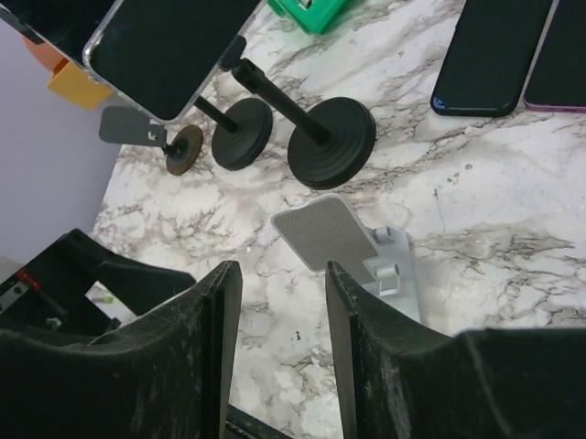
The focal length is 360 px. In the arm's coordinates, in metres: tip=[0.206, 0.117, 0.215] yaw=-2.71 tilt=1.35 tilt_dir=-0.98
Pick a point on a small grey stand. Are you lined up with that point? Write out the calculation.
Small grey stand: pixel (324, 230)
Spot straight below the gripper: (435, 325)
Offset right in the picture ≈ -0.038 m
Offset up in the picture ≈ 0.061 m
Picture right, in the arm's axes = (cos(yaw), sin(yaw)) = (cos(-2.71), sin(-2.71)) = (-0.908, -0.418)
Picture up, in the arm's axes = (-sin(yaw), cos(yaw)) = (0.418, -0.908)
Move = offset right × picture right + offset up × picture up = -0.038 × (-0.908, -0.418) + 0.061 × (0.418, -0.908) = (0.060, -0.040) m
Target = tip + move = (0.206, 0.117) + (0.060, -0.040) = (0.266, 0.077) m
Length of the move = √(0.060² + (-0.040)²) = 0.072 m
Lined up (within 0.02 m)? 0.072 ≥ 0.02, so no
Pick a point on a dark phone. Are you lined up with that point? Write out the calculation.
Dark phone: pixel (159, 49)
Spot straight below the gripper: (435, 325)
Offset right in the picture ≈ -0.086 m
Offset up in the picture ≈ 0.169 m
Picture right, in the arm's axes = (cos(yaw), sin(yaw)) = (cos(-2.71), sin(-2.71)) = (-0.908, -0.418)
Picture up, in the arm's axes = (-sin(yaw), cos(yaw)) = (0.418, -0.908)
Move = offset right × picture right + offset up × picture up = -0.086 × (-0.908, -0.418) + 0.169 × (0.418, -0.908) = (0.149, -0.118) m
Target = tip + move = (0.206, 0.117) + (0.149, -0.118) = (0.355, -0.001) m
Length of the move = √(0.149² + (-0.118)²) = 0.190 m
Lined up (within 0.02 m)? 0.190 ≥ 0.02, so no
